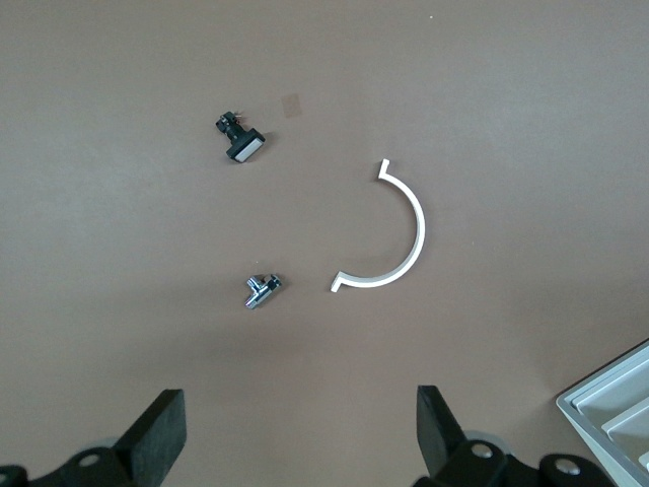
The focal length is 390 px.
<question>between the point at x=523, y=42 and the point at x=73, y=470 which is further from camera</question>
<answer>The point at x=523, y=42.</answer>
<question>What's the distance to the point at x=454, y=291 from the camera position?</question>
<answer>About 55.8 cm.</answer>
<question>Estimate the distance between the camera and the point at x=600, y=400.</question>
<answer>About 53.7 cm.</answer>
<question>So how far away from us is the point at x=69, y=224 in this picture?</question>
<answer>About 58.8 cm.</answer>
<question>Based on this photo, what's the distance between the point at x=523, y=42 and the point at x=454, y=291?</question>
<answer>About 34.3 cm.</answer>
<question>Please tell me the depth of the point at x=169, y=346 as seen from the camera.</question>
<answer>About 60.2 cm.</answer>
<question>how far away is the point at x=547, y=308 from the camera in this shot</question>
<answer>About 55.1 cm.</answer>
